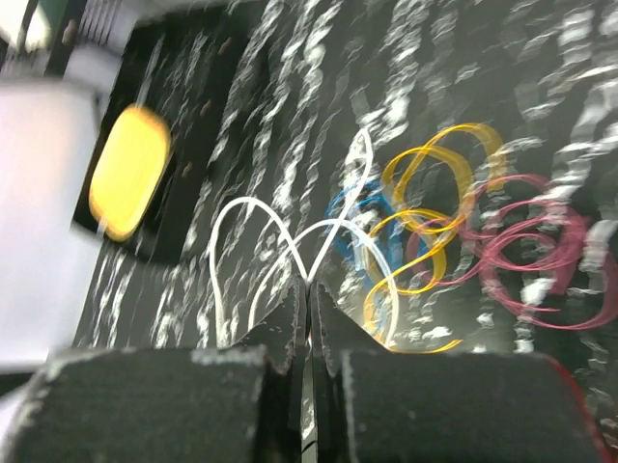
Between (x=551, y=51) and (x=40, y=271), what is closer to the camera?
(x=551, y=51)

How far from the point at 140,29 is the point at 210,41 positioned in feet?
0.58

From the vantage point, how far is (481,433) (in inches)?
1.18

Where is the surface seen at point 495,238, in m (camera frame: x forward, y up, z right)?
(0.378, -0.003, 0.184)

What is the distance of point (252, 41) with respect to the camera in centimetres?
60.0

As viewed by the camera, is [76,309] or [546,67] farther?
[76,309]

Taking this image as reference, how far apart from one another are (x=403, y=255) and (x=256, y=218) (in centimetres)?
22.1

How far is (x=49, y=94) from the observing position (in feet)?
2.09

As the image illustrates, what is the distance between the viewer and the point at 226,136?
0.60m

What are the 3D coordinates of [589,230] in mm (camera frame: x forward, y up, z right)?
(339, 5, 251)

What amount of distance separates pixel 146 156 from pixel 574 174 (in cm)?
58.5

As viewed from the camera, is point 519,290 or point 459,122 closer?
point 519,290

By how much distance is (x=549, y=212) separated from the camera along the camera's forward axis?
14.07 inches

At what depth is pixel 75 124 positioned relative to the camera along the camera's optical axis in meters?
0.68

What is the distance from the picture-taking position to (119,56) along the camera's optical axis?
2.314ft

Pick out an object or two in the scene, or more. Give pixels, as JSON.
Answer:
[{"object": "thin white cable", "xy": [281, 226]}]

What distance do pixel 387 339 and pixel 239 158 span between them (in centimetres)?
34.1

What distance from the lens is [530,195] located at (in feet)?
1.21
